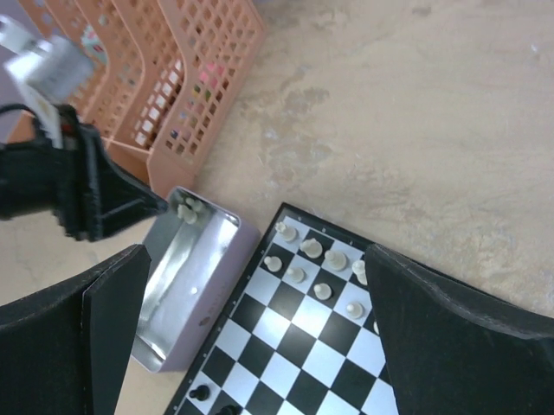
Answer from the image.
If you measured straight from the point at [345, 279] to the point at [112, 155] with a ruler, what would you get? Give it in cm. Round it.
34 centimetres
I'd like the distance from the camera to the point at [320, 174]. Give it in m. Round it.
0.45 metres
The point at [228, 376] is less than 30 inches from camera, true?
yes
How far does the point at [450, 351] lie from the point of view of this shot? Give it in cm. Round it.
9 centimetres
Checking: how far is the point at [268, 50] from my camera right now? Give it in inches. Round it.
22 inches
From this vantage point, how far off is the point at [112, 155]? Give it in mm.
487 millimetres
